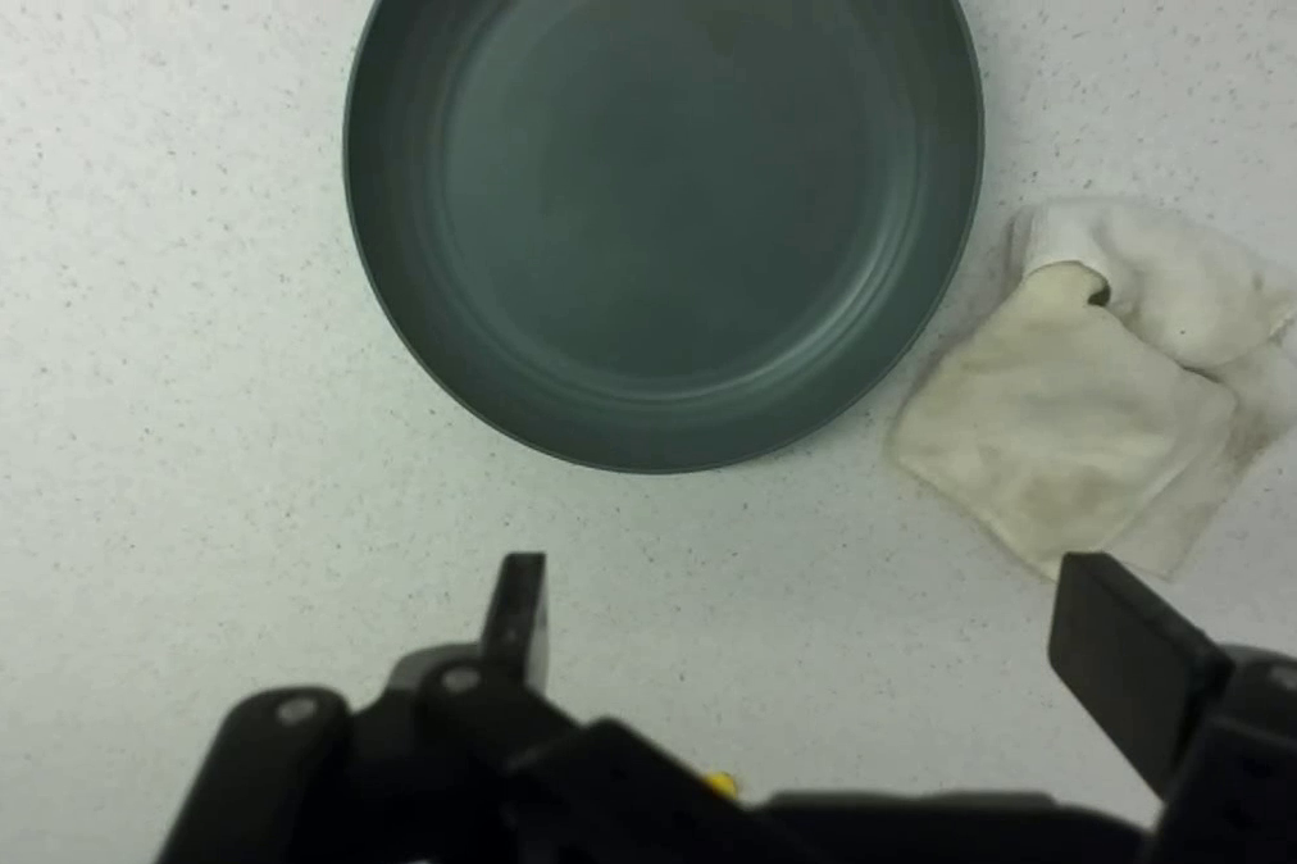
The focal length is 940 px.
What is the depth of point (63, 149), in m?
0.402
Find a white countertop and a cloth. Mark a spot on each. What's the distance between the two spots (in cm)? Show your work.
White countertop: at (109, 319), depth ≈ 43.4 cm
Cloth: at (1070, 423), depth ≈ 44.0 cm
Difference in the image plane ≈ 44.9 cm
Depth difference = 44.0 - 43.4 = 0.6 cm
Straight-line distance = √(difference in the image plane² + depth difference²) = √(44.9² + 0.6²) = 44.9 cm
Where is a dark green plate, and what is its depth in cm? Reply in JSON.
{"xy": [674, 205], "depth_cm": 40.6}
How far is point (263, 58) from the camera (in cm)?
38.7
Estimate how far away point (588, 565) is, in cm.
48.5
